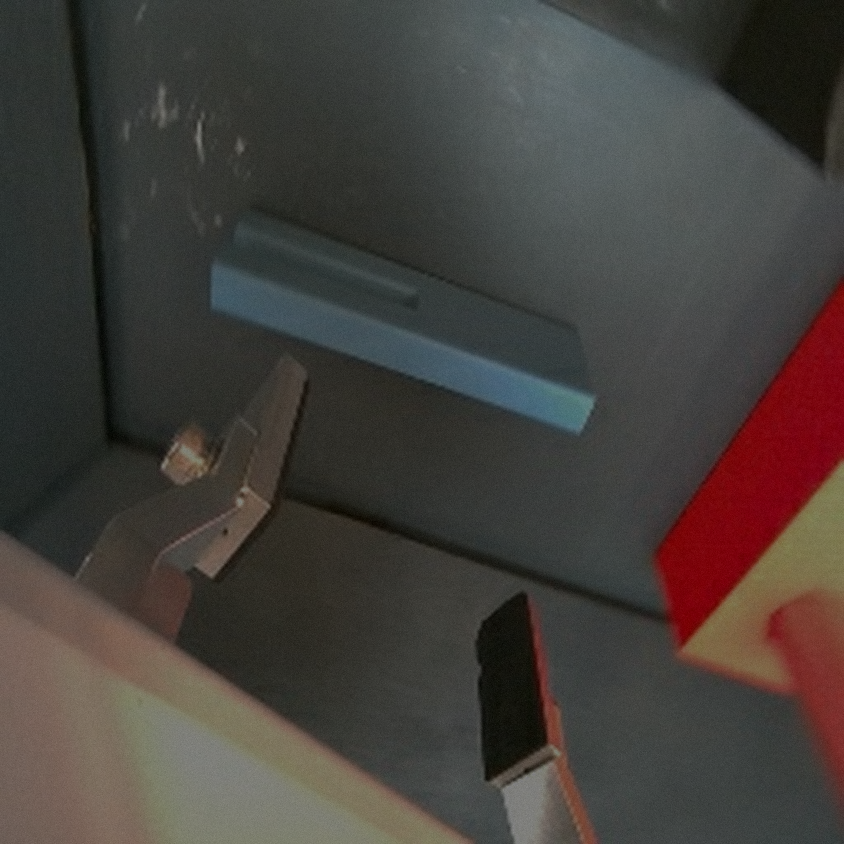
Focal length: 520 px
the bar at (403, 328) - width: 3.9 cm
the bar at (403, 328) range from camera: 19.5 cm
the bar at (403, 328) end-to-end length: 14.6 cm
